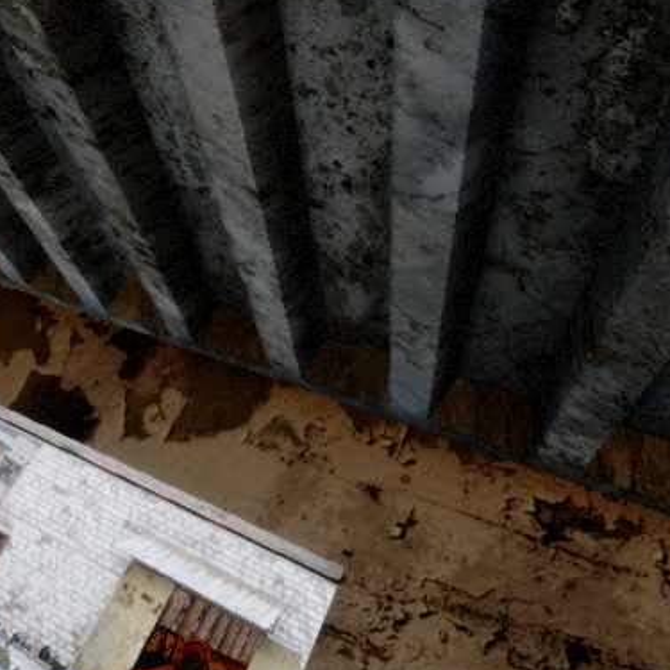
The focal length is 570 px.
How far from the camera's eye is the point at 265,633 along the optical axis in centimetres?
1875

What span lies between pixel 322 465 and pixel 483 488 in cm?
59

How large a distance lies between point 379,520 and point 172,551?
2037 centimetres

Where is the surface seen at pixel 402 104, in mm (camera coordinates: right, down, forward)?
(123, -455, 1182)

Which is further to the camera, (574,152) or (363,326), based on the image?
(363,326)

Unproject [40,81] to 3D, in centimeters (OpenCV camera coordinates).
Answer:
(-83, -71, 150)

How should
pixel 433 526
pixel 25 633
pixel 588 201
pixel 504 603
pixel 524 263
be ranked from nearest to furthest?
pixel 588 201, pixel 524 263, pixel 504 603, pixel 433 526, pixel 25 633

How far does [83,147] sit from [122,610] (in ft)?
69.2

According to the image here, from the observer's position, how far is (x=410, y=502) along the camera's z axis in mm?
2156

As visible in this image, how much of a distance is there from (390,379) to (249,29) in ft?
4.07

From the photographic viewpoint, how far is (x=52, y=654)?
60.6ft

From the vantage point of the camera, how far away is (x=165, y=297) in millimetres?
2269

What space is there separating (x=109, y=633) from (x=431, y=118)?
21803 millimetres

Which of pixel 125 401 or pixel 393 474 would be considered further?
pixel 125 401

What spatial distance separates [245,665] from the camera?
5182cm

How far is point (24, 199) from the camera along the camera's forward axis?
2.07 meters

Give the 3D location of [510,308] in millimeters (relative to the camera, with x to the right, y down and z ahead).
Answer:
(500, -77, 1812)

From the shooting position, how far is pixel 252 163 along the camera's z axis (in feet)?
4.83

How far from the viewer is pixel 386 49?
128 centimetres

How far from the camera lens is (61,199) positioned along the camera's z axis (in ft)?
7.06

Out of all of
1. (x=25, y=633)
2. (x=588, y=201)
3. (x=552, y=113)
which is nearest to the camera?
(x=552, y=113)

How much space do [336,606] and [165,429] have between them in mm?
990

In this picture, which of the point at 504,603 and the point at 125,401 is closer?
the point at 504,603
